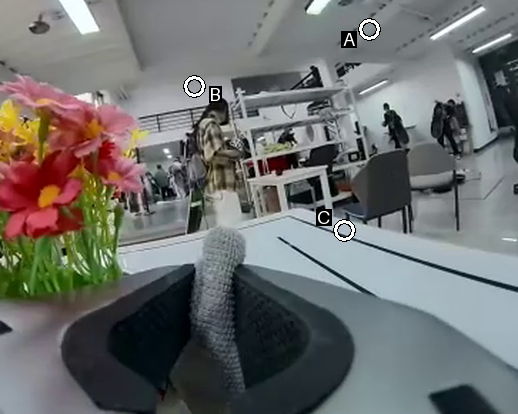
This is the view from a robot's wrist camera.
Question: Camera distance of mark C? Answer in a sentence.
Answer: It's roughly 38 cm from the lens.

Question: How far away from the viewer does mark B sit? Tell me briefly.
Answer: Roughly 435 cm from the viewpoint.

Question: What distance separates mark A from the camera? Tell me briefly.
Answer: 291 cm.

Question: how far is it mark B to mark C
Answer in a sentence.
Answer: The distance is about 515 cm.

